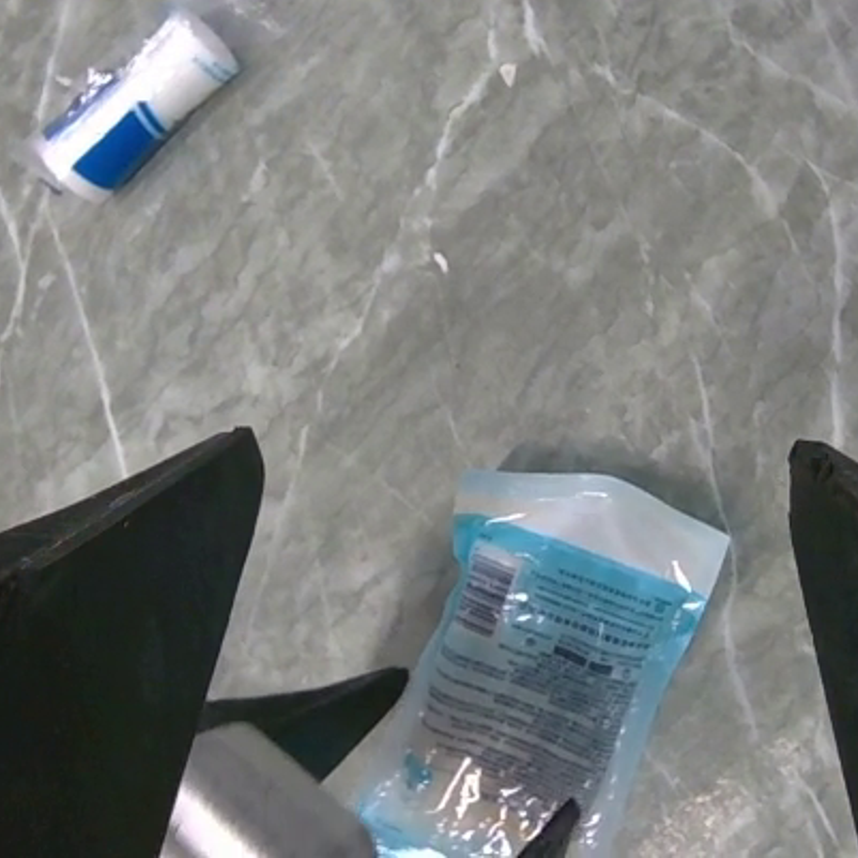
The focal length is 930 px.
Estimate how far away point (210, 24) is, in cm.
36.9
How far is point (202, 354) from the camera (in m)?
0.37
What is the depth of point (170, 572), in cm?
11.5
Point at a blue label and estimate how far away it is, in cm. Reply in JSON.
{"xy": [129, 142], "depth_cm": 35.6}
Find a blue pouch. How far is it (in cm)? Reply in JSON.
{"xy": [589, 563], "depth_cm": 31.4}
